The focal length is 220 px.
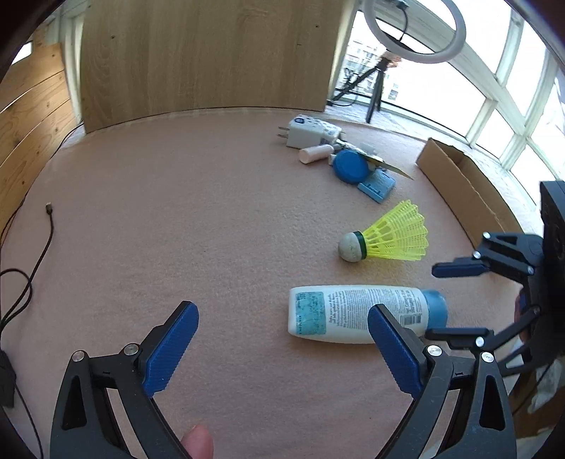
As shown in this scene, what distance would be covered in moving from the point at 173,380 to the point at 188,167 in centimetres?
26.0

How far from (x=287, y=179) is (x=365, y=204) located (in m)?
0.11

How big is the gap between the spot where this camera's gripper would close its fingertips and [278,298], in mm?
61

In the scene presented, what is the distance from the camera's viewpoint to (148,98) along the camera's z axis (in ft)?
0.97

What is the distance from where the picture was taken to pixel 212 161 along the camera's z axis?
0.29m

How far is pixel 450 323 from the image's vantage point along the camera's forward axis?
0.641ft

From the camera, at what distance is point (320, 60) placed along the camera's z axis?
1.095ft

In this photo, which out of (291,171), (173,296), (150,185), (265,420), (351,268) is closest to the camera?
(265,420)

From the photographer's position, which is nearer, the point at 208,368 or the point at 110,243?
the point at 208,368

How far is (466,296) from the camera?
0.22 meters

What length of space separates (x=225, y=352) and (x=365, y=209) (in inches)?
9.47

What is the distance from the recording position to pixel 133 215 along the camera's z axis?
0.21m

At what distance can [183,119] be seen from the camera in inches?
14.10

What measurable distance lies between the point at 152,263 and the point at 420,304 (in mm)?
250

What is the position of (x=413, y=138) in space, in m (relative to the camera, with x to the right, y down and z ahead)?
(0.397, -0.311, 0.529)

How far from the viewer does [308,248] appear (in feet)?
0.74

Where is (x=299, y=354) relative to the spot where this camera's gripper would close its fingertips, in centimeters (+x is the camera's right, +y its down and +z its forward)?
(1.4, 5.9, 3.2)

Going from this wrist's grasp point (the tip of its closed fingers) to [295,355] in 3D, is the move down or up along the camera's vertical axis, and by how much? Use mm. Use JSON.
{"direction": "down", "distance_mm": 60}

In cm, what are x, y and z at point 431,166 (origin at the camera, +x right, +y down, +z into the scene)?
(29.8, -15.0, 34.6)

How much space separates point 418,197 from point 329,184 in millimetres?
180

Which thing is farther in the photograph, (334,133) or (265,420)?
(334,133)

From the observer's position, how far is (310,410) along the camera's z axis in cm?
13.4

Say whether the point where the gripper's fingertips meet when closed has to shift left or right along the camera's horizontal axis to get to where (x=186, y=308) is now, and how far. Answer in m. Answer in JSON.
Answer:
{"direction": "left", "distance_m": 0.049}

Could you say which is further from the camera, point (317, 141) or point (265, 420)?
point (317, 141)

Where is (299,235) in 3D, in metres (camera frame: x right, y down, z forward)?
(0.017, -0.005, 0.234)

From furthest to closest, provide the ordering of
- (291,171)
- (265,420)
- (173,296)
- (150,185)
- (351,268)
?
(291,171) → (150,185) → (351,268) → (173,296) → (265,420)

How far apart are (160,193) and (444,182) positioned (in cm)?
47.3
